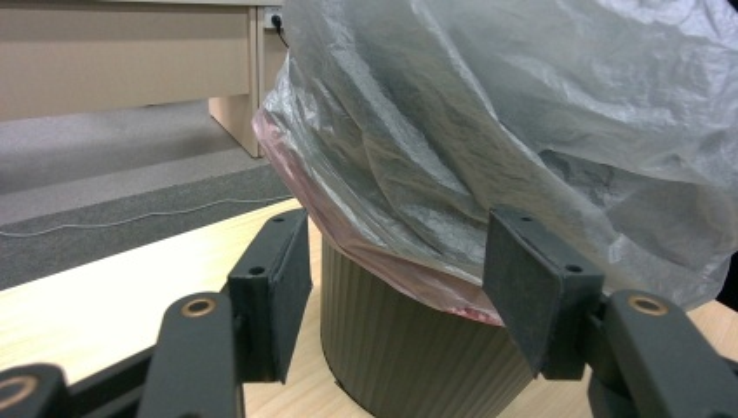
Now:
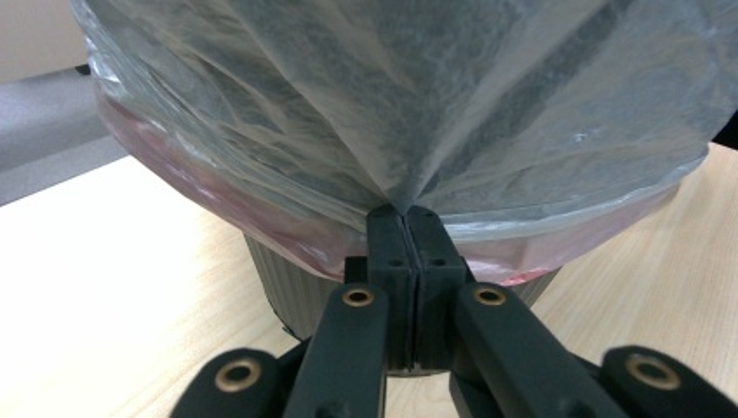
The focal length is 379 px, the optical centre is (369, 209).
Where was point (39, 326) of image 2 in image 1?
hidden
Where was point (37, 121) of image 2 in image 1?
[99, 141]
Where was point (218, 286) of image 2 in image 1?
hidden
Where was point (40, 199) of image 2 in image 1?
[160, 247]
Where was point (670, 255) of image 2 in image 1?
hidden
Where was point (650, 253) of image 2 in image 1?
hidden
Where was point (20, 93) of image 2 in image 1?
[89, 114]
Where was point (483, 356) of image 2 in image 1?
on the gripper
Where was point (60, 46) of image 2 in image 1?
[142, 87]
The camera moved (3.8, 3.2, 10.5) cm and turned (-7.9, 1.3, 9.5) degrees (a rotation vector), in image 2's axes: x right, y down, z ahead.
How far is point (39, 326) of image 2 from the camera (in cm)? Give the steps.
Match in image 1: hidden, so can't triangulate
Depth ≈ 23.1 cm
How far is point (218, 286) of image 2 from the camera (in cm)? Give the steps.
Match in image 1: hidden, so can't triangulate
Depth ≈ 25.7 cm
